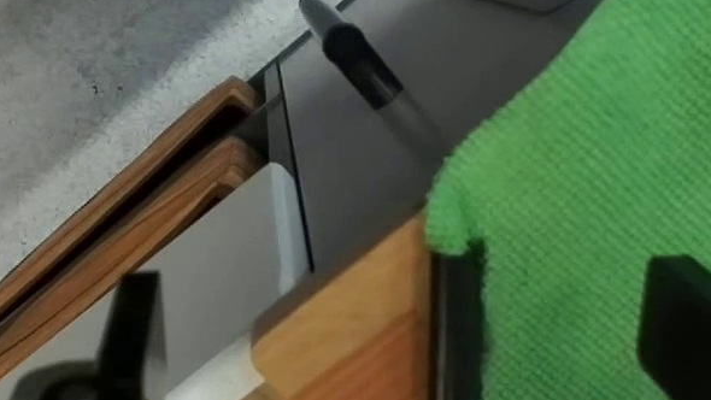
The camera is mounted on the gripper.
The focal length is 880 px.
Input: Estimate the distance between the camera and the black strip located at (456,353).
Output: 200 mm
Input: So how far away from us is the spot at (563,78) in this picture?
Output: 192 mm
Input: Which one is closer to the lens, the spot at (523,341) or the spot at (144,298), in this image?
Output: The spot at (144,298)
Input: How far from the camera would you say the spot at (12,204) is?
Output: 783 mm
